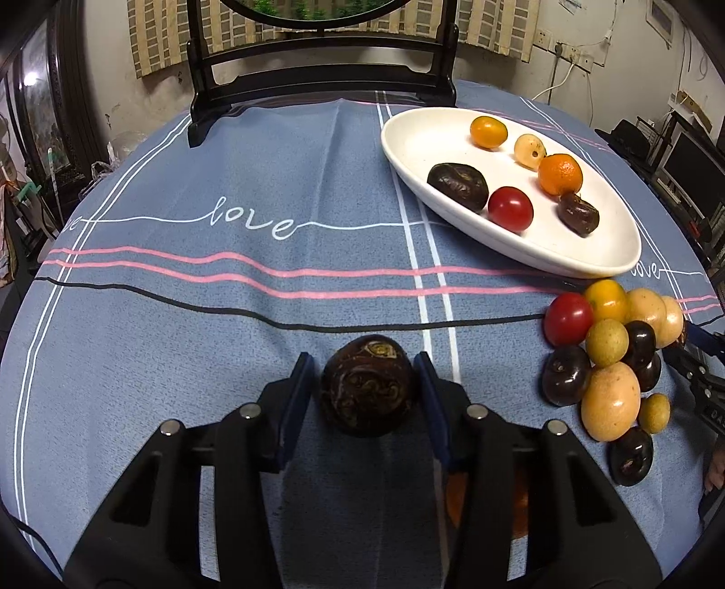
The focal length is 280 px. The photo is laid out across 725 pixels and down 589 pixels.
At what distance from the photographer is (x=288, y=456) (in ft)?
0.229

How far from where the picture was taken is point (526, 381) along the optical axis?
120mm

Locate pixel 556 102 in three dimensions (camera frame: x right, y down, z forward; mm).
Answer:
(808, -771, 750)

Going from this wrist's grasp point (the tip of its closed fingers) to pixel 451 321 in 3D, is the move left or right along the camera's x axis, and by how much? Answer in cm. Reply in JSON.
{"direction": "right", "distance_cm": 4.6}

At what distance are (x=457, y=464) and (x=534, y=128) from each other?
0.458m

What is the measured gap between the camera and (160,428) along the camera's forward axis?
61 millimetres

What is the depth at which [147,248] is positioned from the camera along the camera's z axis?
157 millimetres

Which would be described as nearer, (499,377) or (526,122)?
(499,377)

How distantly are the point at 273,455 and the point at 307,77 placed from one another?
0.411 m

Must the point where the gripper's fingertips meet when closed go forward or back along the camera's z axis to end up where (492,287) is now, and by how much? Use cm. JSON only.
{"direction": "forward", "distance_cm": 2.2}

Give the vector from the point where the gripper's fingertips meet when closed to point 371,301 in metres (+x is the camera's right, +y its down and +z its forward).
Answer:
(0.005, -0.028, 0.014)

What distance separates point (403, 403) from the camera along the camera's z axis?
0.329 feet

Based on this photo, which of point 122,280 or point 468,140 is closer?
point 122,280

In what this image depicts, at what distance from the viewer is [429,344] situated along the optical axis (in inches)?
5.19

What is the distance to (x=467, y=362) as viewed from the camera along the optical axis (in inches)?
4.99

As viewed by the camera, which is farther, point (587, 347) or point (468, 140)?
point (468, 140)

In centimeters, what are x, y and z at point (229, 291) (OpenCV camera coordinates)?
(-7.3, 0.2, 14.1)

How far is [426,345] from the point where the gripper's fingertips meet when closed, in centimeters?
3.2

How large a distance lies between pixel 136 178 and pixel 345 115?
261 mm

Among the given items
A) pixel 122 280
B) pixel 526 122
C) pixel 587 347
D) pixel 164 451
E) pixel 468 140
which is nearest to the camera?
pixel 164 451

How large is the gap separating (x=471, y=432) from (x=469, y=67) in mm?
1143

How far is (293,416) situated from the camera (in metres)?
0.084

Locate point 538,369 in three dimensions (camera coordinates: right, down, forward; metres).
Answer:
(0.095, 0.044, 0.124)

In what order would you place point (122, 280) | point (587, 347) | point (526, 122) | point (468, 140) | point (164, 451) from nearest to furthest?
point (164, 451)
point (587, 347)
point (122, 280)
point (468, 140)
point (526, 122)

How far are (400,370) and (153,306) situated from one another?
0.468ft

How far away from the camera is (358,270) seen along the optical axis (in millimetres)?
155

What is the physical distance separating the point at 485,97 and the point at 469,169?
1.186ft
